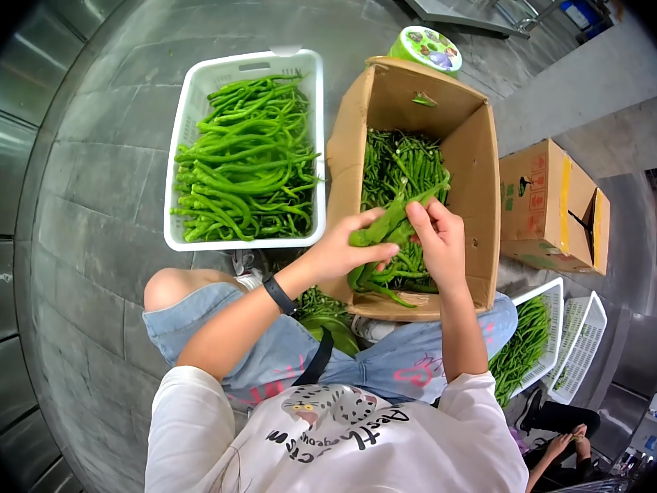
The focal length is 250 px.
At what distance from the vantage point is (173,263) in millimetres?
748

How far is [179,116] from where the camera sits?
1.639 ft

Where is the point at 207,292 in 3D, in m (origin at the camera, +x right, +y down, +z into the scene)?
(-0.179, 0.067, 0.340)

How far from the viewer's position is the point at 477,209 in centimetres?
54.0

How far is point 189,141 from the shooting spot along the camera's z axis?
57.1cm

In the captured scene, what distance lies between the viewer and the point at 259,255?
0.752 m

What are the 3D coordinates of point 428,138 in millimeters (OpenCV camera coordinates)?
(329, -357, 730)

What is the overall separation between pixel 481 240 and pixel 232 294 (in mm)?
540

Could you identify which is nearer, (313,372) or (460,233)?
(460,233)

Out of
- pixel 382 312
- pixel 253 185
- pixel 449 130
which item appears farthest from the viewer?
pixel 449 130

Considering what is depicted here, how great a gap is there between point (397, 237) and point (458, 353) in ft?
0.688

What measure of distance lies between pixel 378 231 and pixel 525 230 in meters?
0.569

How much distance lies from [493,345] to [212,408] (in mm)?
543

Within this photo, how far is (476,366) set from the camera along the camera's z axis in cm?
30.7

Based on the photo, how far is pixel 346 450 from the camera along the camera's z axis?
0.661ft

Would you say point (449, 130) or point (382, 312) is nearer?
point (382, 312)

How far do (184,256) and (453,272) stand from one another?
0.810 metres

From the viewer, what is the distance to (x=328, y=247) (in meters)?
0.281

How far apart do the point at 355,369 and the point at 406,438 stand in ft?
0.807

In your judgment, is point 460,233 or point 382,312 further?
point 382,312

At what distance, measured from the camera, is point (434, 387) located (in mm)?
429

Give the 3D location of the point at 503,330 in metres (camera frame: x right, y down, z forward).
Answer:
(0.389, 0.183, 0.437)

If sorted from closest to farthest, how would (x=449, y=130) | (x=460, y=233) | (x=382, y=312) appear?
(x=460, y=233), (x=382, y=312), (x=449, y=130)
